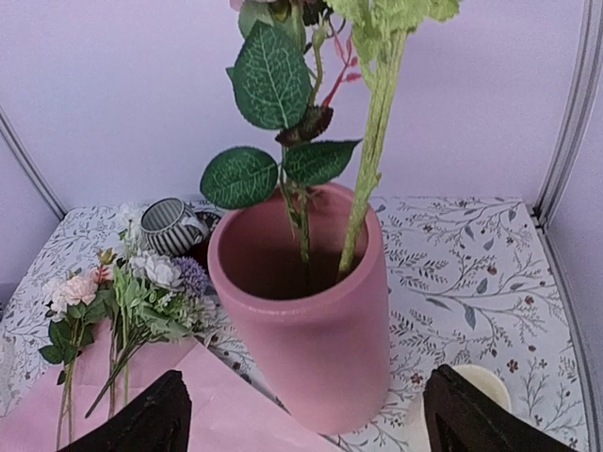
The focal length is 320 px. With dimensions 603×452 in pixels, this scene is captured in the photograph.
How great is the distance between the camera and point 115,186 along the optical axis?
662 millimetres

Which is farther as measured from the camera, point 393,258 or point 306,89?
point 393,258

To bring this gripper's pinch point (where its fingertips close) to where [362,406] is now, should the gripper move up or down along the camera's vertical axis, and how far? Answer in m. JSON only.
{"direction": "down", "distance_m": 0.102}

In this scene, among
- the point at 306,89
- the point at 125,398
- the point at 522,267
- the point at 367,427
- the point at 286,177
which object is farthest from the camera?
the point at 522,267

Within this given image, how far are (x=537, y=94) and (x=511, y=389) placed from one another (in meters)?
0.414

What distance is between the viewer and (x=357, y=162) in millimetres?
522

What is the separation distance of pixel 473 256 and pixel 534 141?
224mm

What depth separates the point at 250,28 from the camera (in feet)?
0.435

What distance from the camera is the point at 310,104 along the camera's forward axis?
0.451ft

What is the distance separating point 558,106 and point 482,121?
0.452 feet

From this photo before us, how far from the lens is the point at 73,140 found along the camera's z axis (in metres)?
0.575

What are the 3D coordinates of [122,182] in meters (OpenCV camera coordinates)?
(-0.410, -0.096, 0.649)

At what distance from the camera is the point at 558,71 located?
331 mm

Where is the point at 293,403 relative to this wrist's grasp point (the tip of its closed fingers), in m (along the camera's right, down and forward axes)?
(-0.009, 0.091, 0.136)

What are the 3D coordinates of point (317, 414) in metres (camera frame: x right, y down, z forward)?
(0.012, 0.159, 0.235)

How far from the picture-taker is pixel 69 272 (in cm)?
56.7

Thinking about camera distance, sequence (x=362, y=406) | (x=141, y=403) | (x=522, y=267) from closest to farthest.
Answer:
1. (x=141, y=403)
2. (x=362, y=406)
3. (x=522, y=267)

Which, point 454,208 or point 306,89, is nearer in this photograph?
point 306,89

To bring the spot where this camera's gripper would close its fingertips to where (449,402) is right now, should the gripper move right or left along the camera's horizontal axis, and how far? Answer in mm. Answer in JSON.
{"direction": "right", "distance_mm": 42}

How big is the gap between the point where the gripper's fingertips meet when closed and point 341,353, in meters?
0.068

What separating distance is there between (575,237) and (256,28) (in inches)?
21.99

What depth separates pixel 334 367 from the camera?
165 millimetres

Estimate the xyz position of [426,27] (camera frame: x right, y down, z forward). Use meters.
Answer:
(0.162, -0.258, 0.346)

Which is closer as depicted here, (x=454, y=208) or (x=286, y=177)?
(x=286, y=177)

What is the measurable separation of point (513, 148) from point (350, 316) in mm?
474

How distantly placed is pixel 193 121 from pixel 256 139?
11.7 centimetres

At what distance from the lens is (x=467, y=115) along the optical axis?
1.388ft
